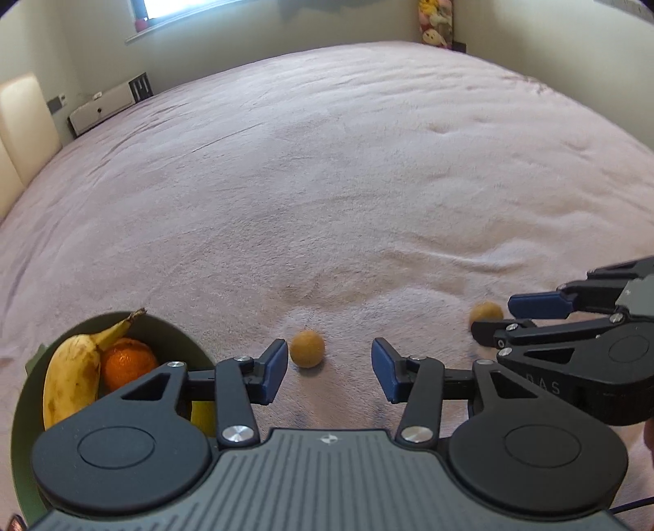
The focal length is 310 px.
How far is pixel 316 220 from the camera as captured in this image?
316 millimetres

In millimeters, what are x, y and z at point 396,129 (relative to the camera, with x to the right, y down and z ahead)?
(107, -228, 439)

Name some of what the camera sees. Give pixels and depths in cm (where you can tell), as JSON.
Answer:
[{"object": "orange", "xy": [126, 363], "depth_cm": 15.7}, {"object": "banana", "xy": [73, 372]}, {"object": "bed cover", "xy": [327, 184], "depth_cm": 35.7}, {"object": "green bowl", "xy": [171, 333], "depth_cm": 16.2}]

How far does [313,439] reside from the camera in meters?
0.060

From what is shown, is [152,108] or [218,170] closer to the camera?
[218,170]

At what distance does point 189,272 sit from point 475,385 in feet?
0.928

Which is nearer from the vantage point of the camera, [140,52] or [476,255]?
[476,255]

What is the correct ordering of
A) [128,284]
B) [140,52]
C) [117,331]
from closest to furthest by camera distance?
[117,331] < [128,284] < [140,52]

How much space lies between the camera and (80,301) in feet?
0.936

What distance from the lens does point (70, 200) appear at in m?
0.510

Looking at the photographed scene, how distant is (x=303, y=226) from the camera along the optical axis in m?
0.313

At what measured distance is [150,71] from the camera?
1479 mm

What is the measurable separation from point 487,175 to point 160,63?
7.176 ft

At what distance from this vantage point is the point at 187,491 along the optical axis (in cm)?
4.1

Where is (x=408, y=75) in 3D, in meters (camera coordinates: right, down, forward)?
(0.213, -0.529, 0.675)

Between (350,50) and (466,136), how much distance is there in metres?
0.930

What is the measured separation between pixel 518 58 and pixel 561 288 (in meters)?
2.078

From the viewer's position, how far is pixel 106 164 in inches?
23.58
